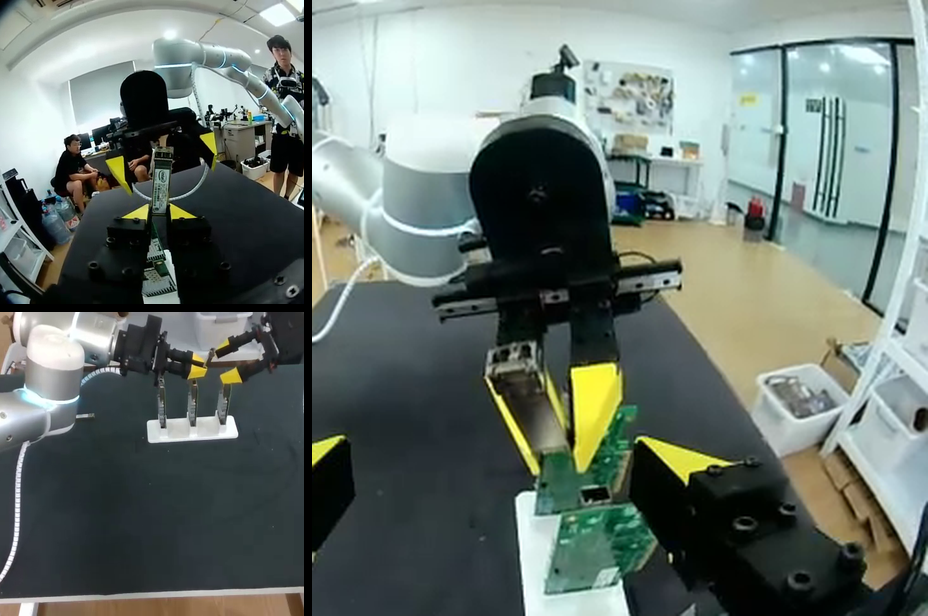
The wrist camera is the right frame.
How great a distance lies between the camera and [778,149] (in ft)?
12.742

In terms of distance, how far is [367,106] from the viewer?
9.670 ft

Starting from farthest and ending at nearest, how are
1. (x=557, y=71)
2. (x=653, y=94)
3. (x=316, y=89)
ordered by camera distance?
(x=653, y=94) → (x=316, y=89) → (x=557, y=71)

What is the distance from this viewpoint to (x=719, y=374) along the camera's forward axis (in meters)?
0.560

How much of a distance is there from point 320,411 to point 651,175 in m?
4.210

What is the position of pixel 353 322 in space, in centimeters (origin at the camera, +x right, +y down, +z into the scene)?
(-43.7, 2.5, 53.6)

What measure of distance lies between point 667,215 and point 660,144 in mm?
812

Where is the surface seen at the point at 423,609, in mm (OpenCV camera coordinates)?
(-128, 235, 202)

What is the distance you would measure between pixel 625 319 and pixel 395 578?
0.526m

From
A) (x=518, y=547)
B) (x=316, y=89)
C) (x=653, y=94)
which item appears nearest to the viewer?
(x=518, y=547)

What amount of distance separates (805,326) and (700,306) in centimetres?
77.7

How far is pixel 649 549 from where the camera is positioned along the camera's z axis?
0.713ft

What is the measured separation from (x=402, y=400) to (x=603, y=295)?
0.353 m

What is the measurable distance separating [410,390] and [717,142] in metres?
4.642

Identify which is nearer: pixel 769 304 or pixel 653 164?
pixel 769 304

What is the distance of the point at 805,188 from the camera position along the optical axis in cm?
373.6

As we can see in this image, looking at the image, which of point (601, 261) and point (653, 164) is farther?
point (653, 164)

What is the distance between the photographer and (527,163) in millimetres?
172

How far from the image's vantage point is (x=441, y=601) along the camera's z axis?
0.702 feet

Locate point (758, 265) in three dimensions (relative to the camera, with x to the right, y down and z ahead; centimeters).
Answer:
(127.1, -36.9, 337.0)

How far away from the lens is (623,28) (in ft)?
11.394

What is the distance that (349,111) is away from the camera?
2892 mm

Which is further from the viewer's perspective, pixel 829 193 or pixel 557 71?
pixel 829 193
